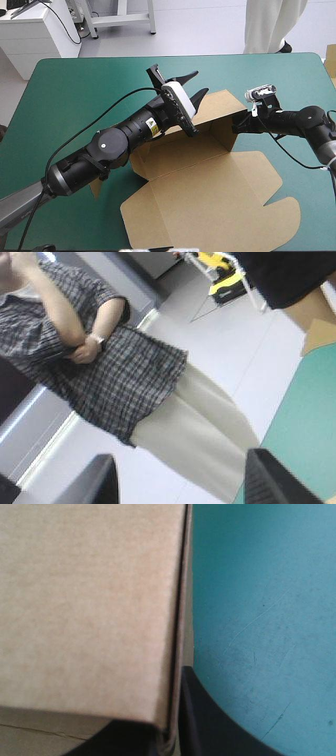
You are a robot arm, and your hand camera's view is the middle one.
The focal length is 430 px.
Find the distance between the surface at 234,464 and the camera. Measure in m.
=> 1.264 meters.
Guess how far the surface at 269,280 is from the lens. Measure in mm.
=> 1117 millimeters.
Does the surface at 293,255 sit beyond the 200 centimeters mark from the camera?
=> No.
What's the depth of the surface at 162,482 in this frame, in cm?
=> 254.6 centimeters.
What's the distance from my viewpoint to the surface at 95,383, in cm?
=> 111.6 centimeters.
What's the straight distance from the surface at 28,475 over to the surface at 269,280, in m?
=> 4.115 meters.
